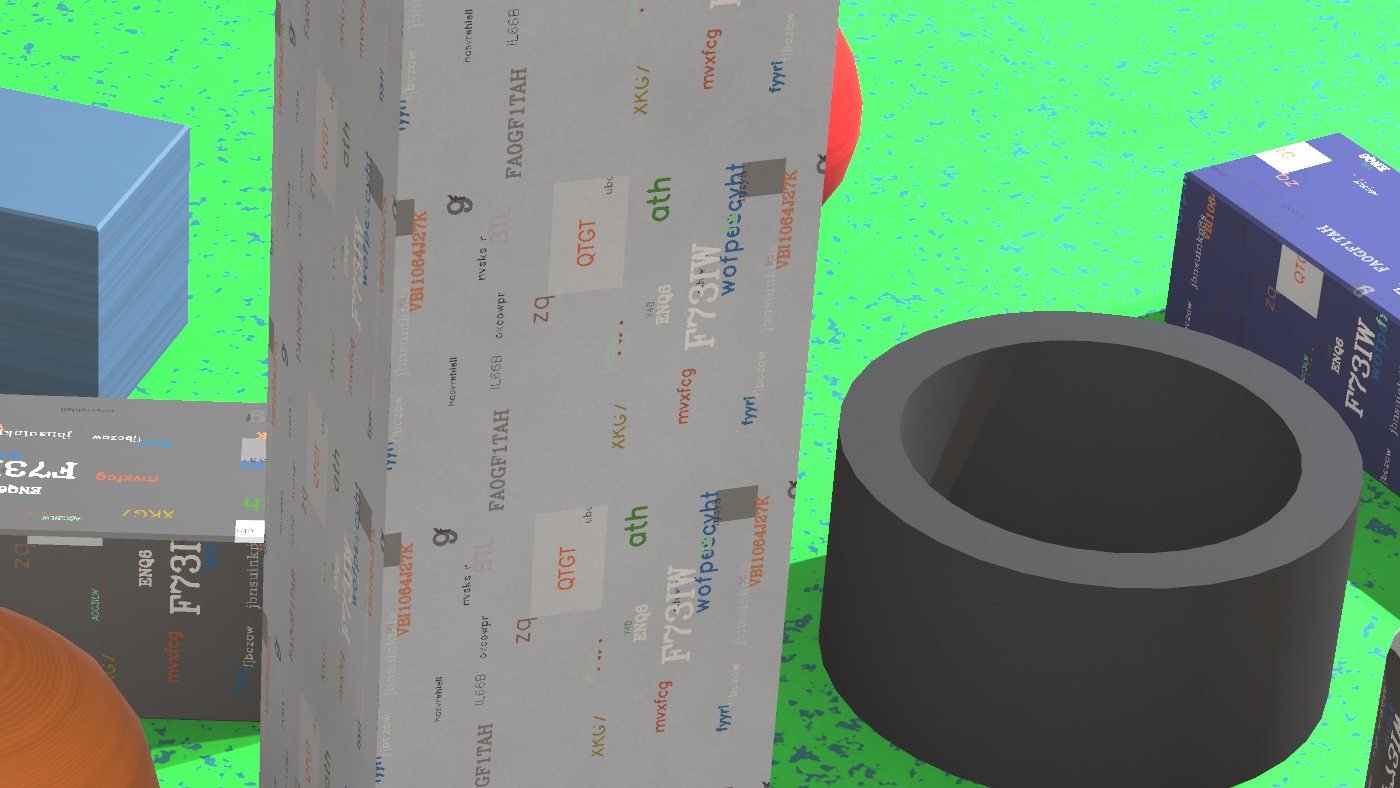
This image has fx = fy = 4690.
please estimate depth for pixel (1391, 85) -> 1127 millimetres.
I want to know how far pixel (48, 15) is from the camera. -> 1112 millimetres.
is pixel (1089, 42) further away than 3000 millimetres from cam
Answer yes or no. -> No.
What distance separates pixel (700, 256) from the camera? -> 735 millimetres.
Tell me the distance from the viewpoint to pixel (437, 536). -> 746 millimetres.
Tell me how far into the scene pixel (804, 203) sits, measured from the camera. -> 737 millimetres.
Looking at this photo, what's the depth of pixel (653, 603)? -> 768 millimetres.
Pixel (804, 203) from pixel (1089, 42), distance? -> 410 millimetres.
